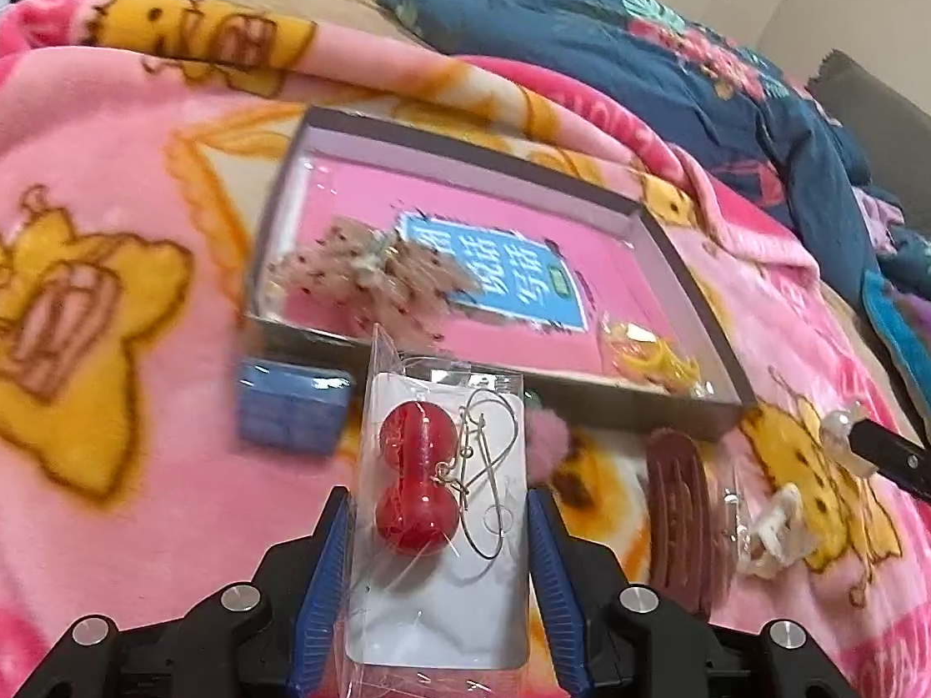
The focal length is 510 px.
For the pink fluffy clip @ (549,439) to get to the blue square case @ (292,409), it must be dragged across the image to the left.
For the dark red hair clip @ (684,515) versus the packet in the camera frame, the vertical direction is down.
the on-screen vertical direction for getting the grey open box @ (688,288) to the blue square case @ (292,409) is down
The photo shows the pinkish sparkly ornament, relative to the packet, on the left.
To place the dark red hair clip @ (684,515) at the pinkish sparkly ornament, the robot would have to move it horizontally to the left in the image.
